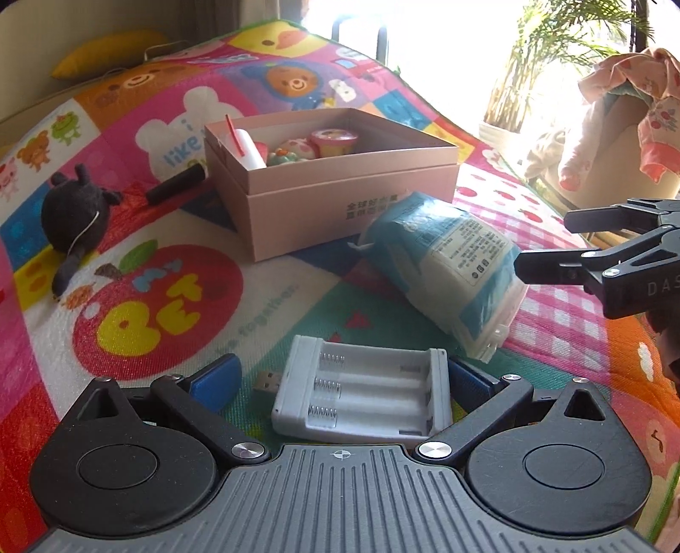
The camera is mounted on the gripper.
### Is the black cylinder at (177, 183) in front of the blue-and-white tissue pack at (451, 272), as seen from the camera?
No.

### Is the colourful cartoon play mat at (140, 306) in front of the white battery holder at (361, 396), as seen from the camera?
No.

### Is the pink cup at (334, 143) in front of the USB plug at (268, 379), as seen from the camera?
No.

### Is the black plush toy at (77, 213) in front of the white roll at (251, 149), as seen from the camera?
Yes.

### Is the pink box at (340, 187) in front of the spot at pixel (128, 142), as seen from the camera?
Yes.

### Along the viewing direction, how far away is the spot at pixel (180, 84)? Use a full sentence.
From the viewpoint of this photo, the spot at pixel (180, 84) is 35.2 cm away.

